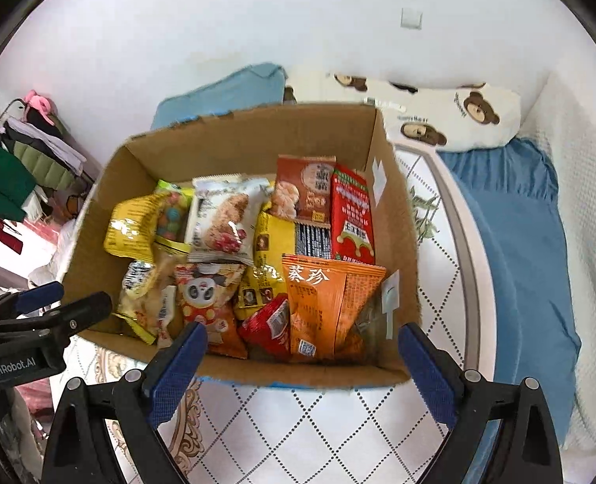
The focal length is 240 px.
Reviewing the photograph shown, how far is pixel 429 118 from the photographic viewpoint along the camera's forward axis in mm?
732

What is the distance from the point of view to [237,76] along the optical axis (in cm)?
98.2

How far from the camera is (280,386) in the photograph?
0.14m

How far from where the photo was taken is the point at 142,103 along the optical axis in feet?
3.58

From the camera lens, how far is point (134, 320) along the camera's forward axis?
0.24 meters

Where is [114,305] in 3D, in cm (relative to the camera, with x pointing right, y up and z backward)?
(-26.3, -8.6, -26.5)

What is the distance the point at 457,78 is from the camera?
72.5 centimetres

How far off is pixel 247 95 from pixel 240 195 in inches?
38.51

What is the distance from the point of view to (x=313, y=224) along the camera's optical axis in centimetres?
25.3

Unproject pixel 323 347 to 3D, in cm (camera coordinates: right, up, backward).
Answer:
(2.3, -9.6, -20.6)

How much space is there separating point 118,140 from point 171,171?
164.7cm

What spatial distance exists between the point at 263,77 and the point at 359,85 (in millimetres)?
448

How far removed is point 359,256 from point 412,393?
0.549 ft

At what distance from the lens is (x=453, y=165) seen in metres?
0.74

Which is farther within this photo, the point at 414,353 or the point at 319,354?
the point at 319,354

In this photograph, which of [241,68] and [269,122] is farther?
[241,68]

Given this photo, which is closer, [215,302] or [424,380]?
[424,380]

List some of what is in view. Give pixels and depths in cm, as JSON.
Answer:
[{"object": "blue blanket", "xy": [512, 241], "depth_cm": 56.4}, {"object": "box", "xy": [398, 241], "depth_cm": 19.1}, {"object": "white quilted cover", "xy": [315, 428], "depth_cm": 21.0}, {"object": "bear-print pillow", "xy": [453, 114], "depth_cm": 68.2}, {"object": "red carton", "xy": [352, 216], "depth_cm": 26.9}, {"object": "orange packet", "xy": [327, 303], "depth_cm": 19.6}]
